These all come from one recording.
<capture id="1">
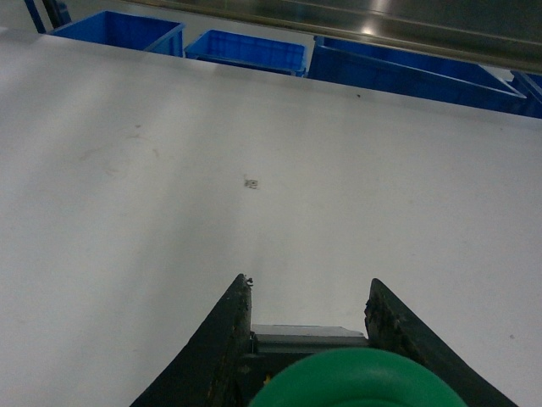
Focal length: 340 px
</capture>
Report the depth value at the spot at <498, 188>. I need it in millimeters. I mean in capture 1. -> about 410 millimetres
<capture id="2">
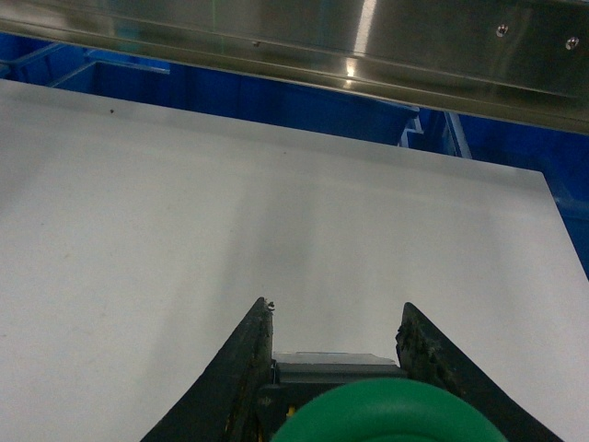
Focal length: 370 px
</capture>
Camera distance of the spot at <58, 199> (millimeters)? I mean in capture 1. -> about 314 millimetres
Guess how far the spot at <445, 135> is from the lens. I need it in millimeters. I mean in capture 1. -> about 470 millimetres
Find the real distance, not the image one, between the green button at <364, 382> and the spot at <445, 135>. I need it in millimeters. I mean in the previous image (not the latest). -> about 481 millimetres
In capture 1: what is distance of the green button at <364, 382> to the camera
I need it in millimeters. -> about 63 millimetres
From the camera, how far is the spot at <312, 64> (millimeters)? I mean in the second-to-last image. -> about 745 millimetres
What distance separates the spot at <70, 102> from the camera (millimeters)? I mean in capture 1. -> about 417 millimetres
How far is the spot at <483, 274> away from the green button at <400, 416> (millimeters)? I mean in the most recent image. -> about 304 millimetres
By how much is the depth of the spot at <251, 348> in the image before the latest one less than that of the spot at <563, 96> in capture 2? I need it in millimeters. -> 243 millimetres
